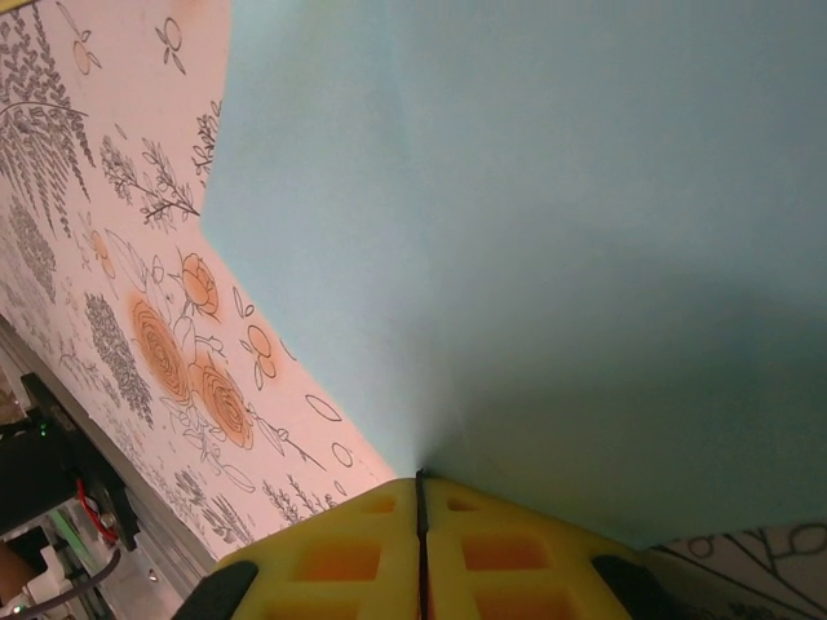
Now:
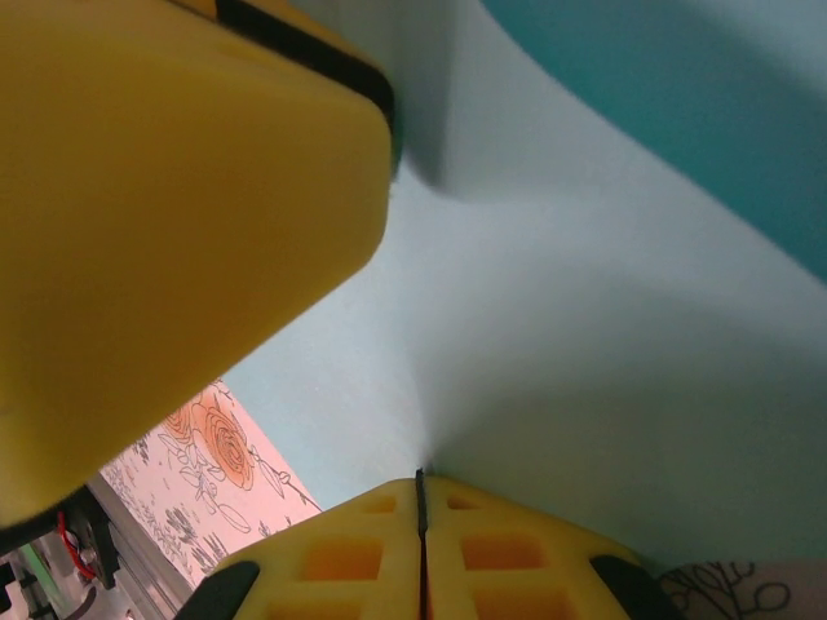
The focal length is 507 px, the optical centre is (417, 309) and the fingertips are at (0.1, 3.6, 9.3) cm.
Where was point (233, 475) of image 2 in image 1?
[233, 435]
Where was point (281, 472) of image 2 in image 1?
[279, 429]
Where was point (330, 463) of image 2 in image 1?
[326, 417]
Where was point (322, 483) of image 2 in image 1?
[320, 438]
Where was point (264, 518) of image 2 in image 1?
[266, 477]
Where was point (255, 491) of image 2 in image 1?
[256, 450]
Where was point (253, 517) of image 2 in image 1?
[256, 476]
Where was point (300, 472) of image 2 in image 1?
[298, 427]
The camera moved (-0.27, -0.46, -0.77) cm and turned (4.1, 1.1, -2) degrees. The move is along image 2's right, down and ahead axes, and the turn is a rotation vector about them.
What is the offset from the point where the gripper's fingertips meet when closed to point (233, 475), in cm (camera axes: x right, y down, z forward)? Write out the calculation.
Match in image 1: (233, 435)
Lens distortion: small
Corrected for the turn = (233, 435) rotated by (-4.1, -1.1, 2) degrees = (213, 468)
Parallax in x = 213 − 233 = -20 px
Pixels from centre = 213 − 417 = -204 px
Depth = (focal length × move right − pixels from centre × move ahead) ÷ parallax = (507 × (-0.27) − (-204) × (-0.77)) ÷ (-20) = (-136.89 − 157.08) ÷ (-20) = -293.97 ÷ (-20) = 14.7 cm
Right of the camera = (x − centre x) × depth ÷ focal length = (233 − 417) × 14.7 ÷ 507 = -5.3 cm
Down from the camera = (y − centre y) × depth ÷ focal length = (475 − 309) × 14.7 ÷ 507 = 4.8 cm
From the fingertips = (right, down, depth) − fingertips = (-5.3, 4.8, 14.7) − (0.1, 3.6, 9.3) = (-5.4, 1.2, 5.4) cm
Between the fingers? no
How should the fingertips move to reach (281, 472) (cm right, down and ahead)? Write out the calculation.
Match in image 1: (279, 429)
Lens distortion: small
Corrected for the turn = (279, 429) rotated by (-4.1, -1.1, 2) degrees = (261, 464)
Parallax in x = 261 − 281 = -20 px
Pixels from centre = 261 − 417 = -156 px
Depth = (focal length × move right − pixels from centre × move ahead) ÷ parallax = (507 × (-0.27) − (-156) × (-0.77)) ÷ (-20) = (-136.89 − 120.12) ÷ (-20) = -257.01 ÷ (-20) = 12.9 cm
Right of the camera = (x − centre x) × depth ÷ focal length = (281 − 417) × 12.9 ÷ 507 = -3.5 cm
Down from the camera = (y − centre y) × depth ÷ focal length = (472 − 309) × 12.9 ÷ 507 = 4.1 cm
From the fingertips = (right, down, depth) − fingertips = (-3.5, 4.1, 12.9) − (0.1, 3.6, 9.3) = (-3.6, 0.5, 3.6) cm
Between the fingers? no
